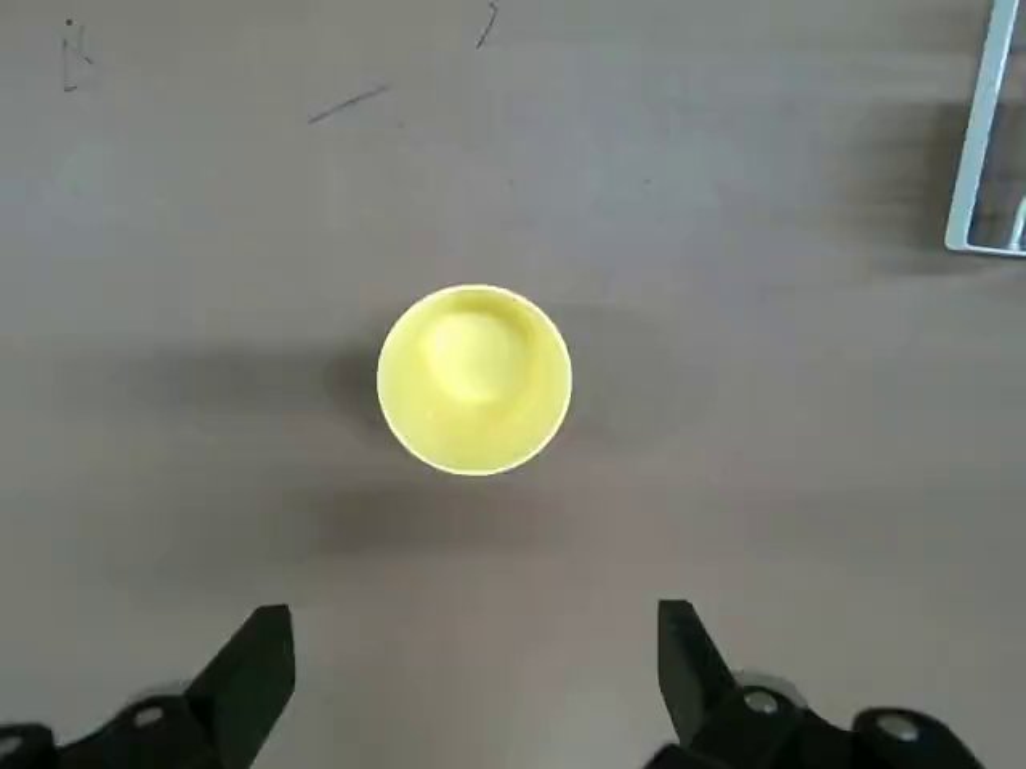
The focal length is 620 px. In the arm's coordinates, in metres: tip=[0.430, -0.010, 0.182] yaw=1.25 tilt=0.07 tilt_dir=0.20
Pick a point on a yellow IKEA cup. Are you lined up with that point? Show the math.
Yellow IKEA cup: at (476, 383)
Where the gripper would land: (486, 481)
Error right in the picture: about -0.005 m
Error up in the picture: about 0.028 m
Picture right, in the arm's axes = (cos(yaw), sin(yaw)) = (cos(1.25), sin(1.25)) = (0.315, 0.949)
Picture up, in the arm's axes = (-sin(yaw), cos(yaw)) = (-0.949, 0.315)
Move = error right * picture right + error up * picture up = -0.005 * (0.315, 0.949) + 0.028 * (-0.949, 0.315) = (-0.028, 0.004) m
Target = tip + move = (0.430, -0.010) + (-0.028, 0.004) = (0.402, -0.006) m
Length of the move = sqrt((-0.028)^2 + 0.004^2) = 0.028 m
Lined up (within 0.02 m)? 0.028 >= 0.02, so no
